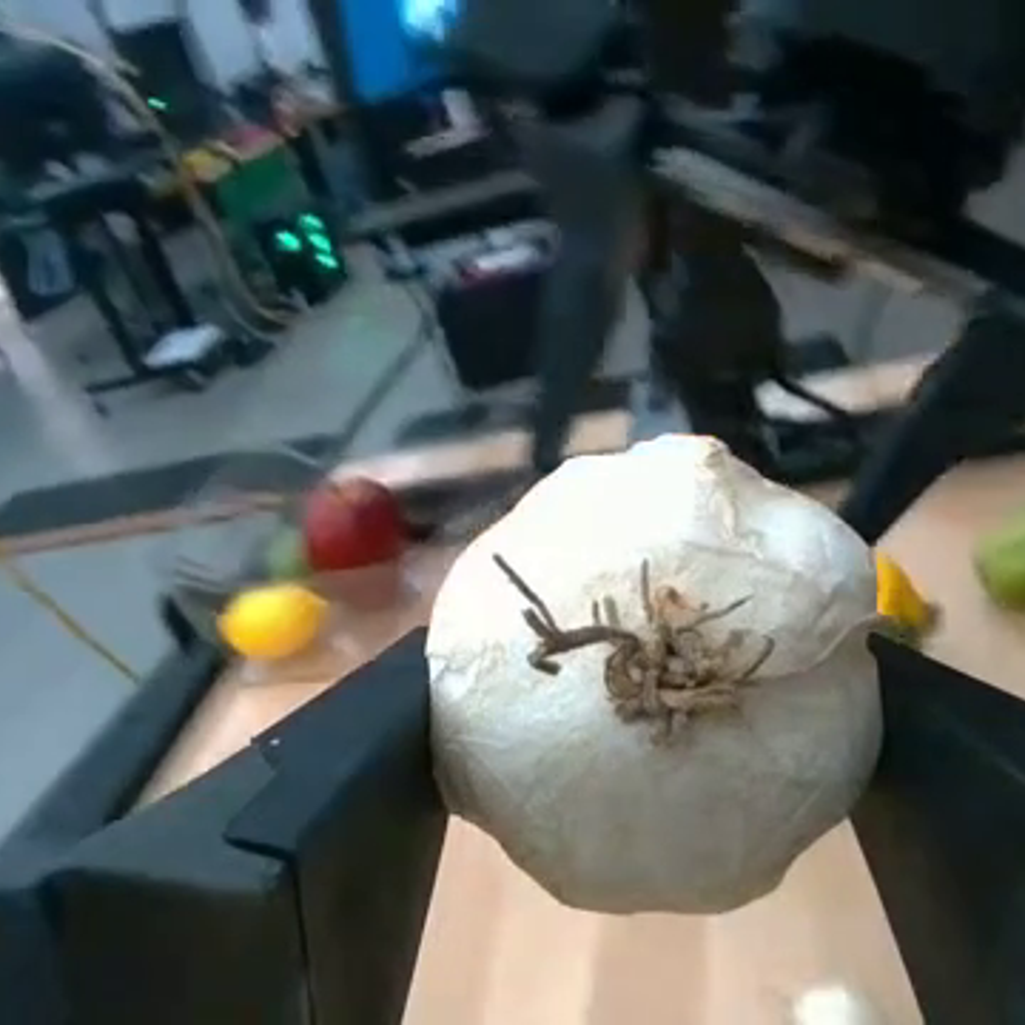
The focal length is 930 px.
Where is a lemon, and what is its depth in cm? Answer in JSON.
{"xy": [269, 622], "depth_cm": 61.1}
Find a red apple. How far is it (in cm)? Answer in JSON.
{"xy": [351, 508], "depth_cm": 63.7}
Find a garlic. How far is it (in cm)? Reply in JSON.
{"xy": [656, 698], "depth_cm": 8.4}
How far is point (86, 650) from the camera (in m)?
2.536
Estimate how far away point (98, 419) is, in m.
4.384
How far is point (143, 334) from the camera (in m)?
4.565
